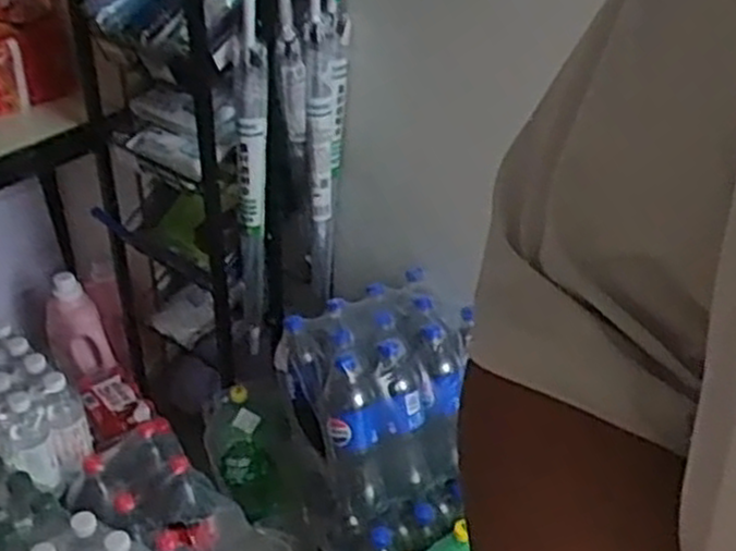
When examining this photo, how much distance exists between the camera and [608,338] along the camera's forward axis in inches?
12.28

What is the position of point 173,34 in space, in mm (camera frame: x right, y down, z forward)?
(-295, -367, 1276)

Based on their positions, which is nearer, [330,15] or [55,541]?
[55,541]

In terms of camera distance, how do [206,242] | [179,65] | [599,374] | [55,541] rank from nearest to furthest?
[599,374]
[55,541]
[179,65]
[206,242]

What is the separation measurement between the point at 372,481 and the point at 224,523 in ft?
0.869

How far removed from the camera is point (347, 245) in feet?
5.535

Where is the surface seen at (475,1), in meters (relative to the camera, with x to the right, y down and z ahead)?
(0.105, -0.267, 0.816)

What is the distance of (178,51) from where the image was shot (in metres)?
1.263

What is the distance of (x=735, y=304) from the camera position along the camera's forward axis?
0.225 meters

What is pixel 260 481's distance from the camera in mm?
1592

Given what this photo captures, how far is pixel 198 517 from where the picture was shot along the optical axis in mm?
1362

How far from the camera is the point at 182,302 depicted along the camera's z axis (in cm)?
164.1

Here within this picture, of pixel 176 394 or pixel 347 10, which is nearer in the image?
pixel 347 10

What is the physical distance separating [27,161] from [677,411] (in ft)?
4.865

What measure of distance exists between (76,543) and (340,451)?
0.387 metres

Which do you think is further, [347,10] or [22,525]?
[347,10]

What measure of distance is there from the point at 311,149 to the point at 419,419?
48.1cm

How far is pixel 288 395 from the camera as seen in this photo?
133.6 cm

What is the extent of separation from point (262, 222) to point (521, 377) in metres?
1.151

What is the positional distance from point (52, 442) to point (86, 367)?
1.336 feet

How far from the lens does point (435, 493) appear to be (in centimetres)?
136.0

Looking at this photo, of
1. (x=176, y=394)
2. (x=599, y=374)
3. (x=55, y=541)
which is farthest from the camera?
(x=176, y=394)

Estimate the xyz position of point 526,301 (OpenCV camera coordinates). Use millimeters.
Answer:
(62, 10, 325)
